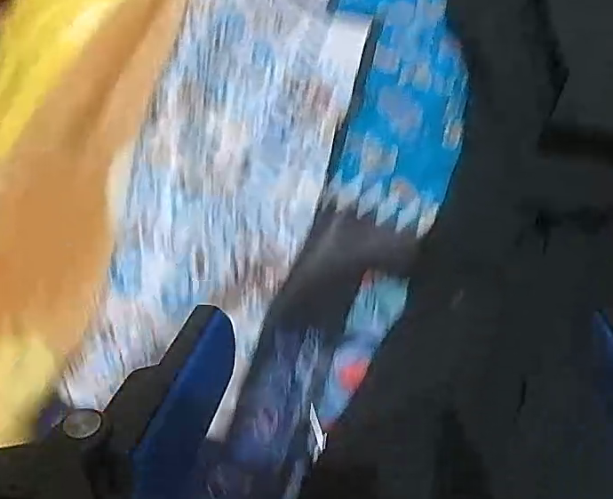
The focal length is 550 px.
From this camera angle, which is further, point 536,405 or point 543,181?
point 543,181

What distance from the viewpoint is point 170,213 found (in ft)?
0.76

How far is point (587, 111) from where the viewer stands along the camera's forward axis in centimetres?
23.5

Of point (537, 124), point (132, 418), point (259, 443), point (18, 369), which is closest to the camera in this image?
point (132, 418)

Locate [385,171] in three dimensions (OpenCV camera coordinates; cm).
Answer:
(3.8, -3.8, 26.5)

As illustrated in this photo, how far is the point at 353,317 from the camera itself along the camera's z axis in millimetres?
253

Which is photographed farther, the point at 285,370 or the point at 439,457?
the point at 285,370

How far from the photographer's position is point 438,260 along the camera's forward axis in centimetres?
25.7

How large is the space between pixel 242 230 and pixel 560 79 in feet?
0.60

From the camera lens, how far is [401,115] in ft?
0.92

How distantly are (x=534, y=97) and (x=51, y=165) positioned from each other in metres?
0.25

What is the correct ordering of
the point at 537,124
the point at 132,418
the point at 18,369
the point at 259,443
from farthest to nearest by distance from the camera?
the point at 537,124 → the point at 259,443 → the point at 18,369 → the point at 132,418

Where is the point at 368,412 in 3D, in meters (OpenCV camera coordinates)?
(0.024, 0.071, 0.228)

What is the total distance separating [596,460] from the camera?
18.9 centimetres

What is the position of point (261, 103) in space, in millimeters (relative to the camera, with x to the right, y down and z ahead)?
(-25, -75, 280)

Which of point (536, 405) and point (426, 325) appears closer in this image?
point (536, 405)

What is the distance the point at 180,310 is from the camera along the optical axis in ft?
0.75

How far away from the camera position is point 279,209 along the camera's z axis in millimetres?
261

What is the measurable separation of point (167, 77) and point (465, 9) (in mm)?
191

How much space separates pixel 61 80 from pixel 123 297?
0.11 m

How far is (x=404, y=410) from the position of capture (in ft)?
0.73

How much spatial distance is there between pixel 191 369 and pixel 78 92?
193 mm

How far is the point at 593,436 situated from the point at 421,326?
9.2 centimetres
